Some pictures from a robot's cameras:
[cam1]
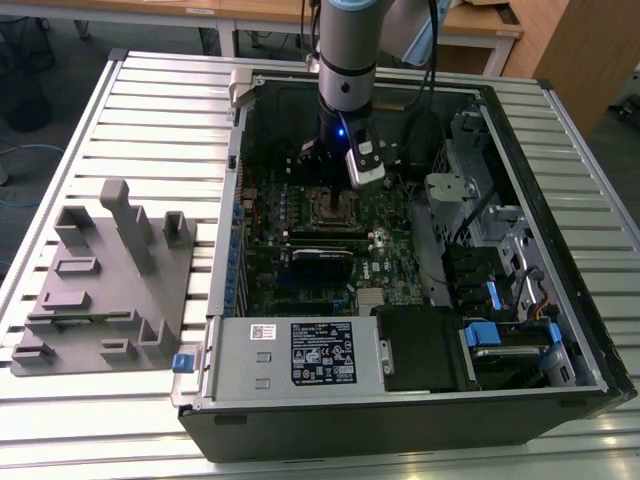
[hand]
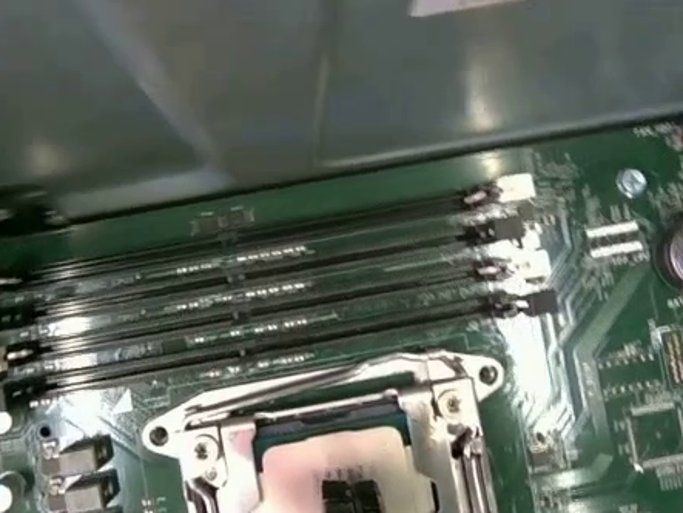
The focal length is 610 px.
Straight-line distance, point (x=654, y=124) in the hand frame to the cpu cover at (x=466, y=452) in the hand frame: 0.110m.
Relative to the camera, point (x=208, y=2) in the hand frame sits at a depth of 0.066m.
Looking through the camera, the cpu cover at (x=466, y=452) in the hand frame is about 0.170m away.
